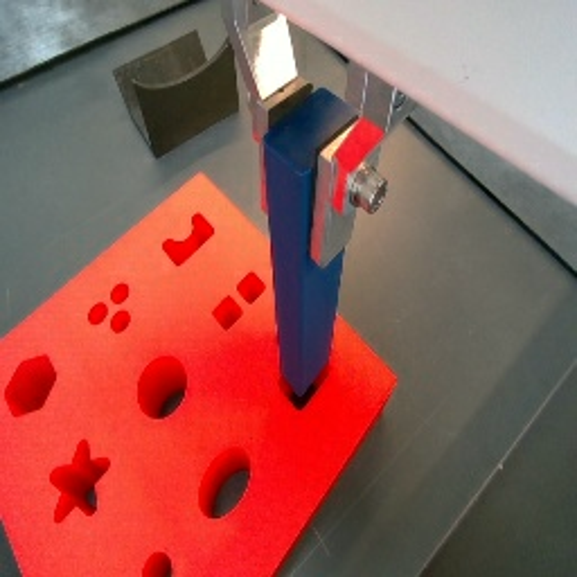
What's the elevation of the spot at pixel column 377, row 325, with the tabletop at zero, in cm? It's 0.0 cm up.
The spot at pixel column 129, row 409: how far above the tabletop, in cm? Its height is 5.0 cm.
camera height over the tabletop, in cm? It's 28.5 cm up.
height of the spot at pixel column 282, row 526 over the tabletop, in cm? Its height is 4.9 cm.
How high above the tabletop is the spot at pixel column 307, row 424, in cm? It's 4.9 cm up.
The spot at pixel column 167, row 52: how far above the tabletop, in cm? Its height is 3.1 cm.
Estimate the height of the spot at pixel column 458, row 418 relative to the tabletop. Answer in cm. It's 0.0 cm up.
